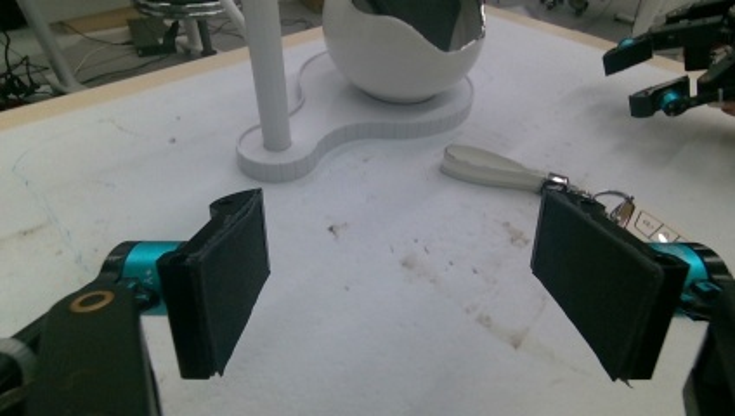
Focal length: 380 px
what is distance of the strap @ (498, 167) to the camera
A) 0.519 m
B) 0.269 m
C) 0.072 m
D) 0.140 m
B) 0.269 m
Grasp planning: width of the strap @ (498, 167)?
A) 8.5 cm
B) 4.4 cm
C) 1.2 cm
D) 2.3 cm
D) 2.3 cm
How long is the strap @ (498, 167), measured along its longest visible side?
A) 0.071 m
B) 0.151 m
A) 0.071 m
